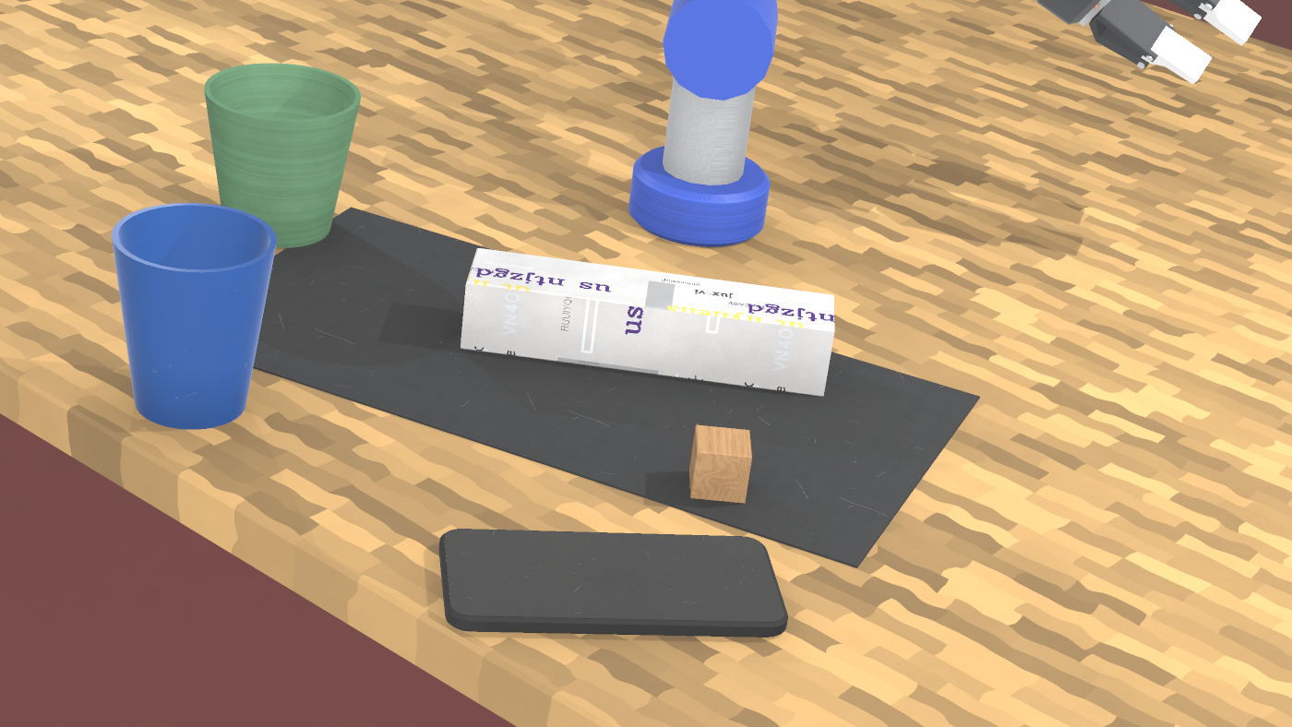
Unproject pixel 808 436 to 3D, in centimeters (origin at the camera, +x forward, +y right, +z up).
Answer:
(120.0, 8.5, -3.8)

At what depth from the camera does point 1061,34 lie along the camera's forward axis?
183.6cm

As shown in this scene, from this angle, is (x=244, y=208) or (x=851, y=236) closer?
(x=244, y=208)

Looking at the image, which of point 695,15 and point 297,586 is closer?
point 297,586

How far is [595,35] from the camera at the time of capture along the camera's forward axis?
1.709 m

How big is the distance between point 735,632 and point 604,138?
22.68 inches

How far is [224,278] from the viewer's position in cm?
109.2

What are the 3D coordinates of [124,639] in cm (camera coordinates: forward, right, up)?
(248.9, -56.5, -29.9)

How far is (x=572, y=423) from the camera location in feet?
3.887

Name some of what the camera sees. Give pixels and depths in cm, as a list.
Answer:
- cube [720,464]: 112.2 cm
- cup [281,152]: 128.8 cm

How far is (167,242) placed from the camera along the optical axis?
3.775ft

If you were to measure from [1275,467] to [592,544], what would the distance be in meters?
0.398

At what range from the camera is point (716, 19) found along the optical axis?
1335mm

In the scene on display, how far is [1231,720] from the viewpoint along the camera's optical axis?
1.018 meters

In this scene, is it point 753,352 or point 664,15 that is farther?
point 664,15

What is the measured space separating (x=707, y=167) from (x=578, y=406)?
0.246 m

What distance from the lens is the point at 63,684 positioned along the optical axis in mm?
2408

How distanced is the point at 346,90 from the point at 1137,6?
0.475 m
